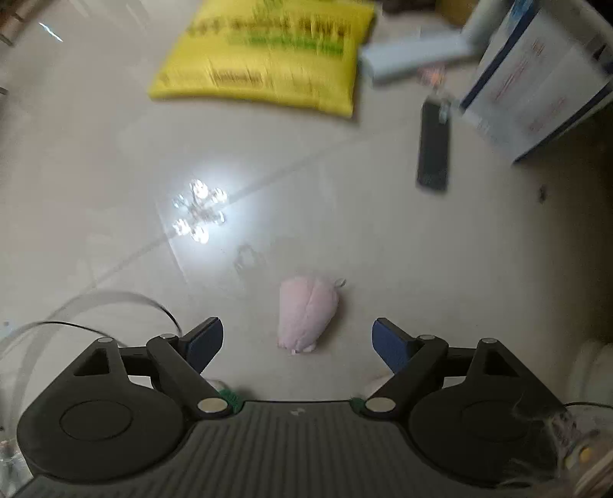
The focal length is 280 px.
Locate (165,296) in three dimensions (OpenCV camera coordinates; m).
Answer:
(-0.149, 0.048, 0.301)

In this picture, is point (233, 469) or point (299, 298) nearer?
point (233, 469)

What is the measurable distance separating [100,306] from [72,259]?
0.090m

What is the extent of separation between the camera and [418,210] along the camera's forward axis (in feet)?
0.913

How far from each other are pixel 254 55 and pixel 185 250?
10.13 inches

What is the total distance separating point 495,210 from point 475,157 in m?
0.066

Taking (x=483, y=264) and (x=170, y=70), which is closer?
(x=483, y=264)

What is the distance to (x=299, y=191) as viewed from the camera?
11.49 inches

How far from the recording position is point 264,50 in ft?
0.963

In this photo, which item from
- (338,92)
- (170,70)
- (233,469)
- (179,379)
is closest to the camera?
(233,469)

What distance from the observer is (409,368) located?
0.072 meters

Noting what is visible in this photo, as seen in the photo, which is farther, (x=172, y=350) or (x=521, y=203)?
(x=521, y=203)

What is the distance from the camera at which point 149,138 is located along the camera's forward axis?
1.049 feet

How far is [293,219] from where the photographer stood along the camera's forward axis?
291 mm

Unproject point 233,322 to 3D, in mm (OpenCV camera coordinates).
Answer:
(-65, 71, 291)

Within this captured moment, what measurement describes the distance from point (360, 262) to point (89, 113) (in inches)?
18.95

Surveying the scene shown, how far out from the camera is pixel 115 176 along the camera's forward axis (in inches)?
12.68

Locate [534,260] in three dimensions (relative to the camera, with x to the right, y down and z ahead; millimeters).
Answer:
(289, 7, 257)

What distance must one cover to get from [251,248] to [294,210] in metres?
0.059

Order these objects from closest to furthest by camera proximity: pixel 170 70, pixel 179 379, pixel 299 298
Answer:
1. pixel 179 379
2. pixel 299 298
3. pixel 170 70

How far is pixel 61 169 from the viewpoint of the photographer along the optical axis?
1.113ft

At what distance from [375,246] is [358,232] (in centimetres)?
2.3

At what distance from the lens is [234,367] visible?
0.287 metres
